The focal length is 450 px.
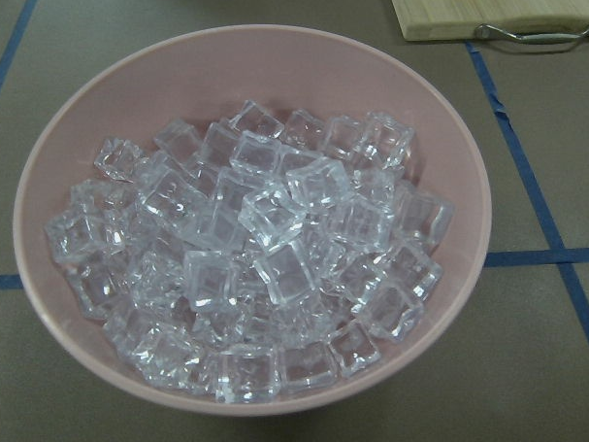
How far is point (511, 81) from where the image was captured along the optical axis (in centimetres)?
37.4

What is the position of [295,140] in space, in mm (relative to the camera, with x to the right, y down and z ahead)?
(1, -48, 271)

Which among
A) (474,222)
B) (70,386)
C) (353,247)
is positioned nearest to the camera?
(474,222)

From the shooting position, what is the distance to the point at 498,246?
29.2 centimetres

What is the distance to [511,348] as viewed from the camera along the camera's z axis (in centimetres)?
25.7

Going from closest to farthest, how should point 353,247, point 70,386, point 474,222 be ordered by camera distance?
point 474,222 < point 353,247 < point 70,386

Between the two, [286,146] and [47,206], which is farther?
[286,146]

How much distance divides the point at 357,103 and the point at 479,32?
205 mm

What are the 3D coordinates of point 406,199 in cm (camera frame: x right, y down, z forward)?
(5.6, -1.1, 22.8)

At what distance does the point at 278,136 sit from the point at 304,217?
2.71 inches

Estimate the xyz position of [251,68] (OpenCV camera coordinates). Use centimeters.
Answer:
(-2.5, -9.0, 26.6)

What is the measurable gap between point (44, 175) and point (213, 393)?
0.123m

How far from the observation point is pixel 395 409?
0.784 feet

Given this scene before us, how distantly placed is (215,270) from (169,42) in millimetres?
130

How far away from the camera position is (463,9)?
15.68 inches

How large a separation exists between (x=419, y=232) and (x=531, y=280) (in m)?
0.108

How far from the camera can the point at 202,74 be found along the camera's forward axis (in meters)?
0.261

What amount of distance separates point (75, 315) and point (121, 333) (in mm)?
20

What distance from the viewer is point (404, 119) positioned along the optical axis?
0.811 ft

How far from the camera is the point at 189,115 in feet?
0.883

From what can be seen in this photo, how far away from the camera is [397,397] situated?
0.794 feet

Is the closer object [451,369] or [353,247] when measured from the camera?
[353,247]

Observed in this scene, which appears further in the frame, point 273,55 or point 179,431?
point 273,55
